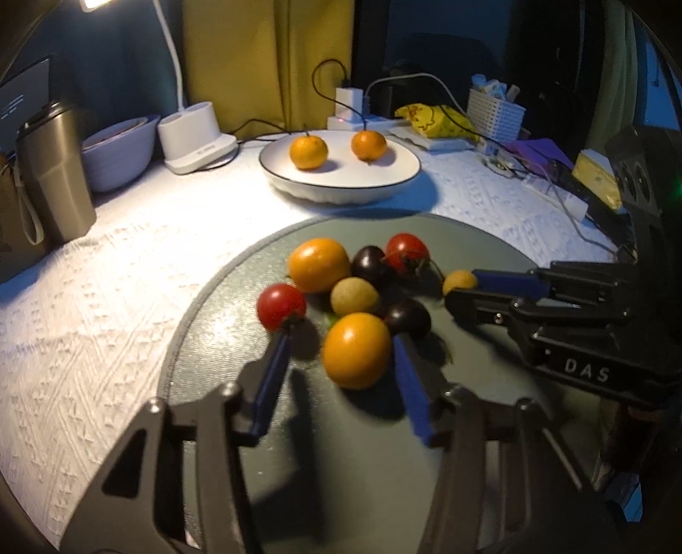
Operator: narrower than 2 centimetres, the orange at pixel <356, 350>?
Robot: No
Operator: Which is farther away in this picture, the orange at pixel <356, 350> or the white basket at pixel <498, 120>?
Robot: The white basket is deeper.
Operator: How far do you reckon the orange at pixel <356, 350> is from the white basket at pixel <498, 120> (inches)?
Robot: It's about 20.3 inches.
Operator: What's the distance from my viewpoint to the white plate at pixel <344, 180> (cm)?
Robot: The camera is 26.3 centimetres from the white plate at pixel <344, 180>.
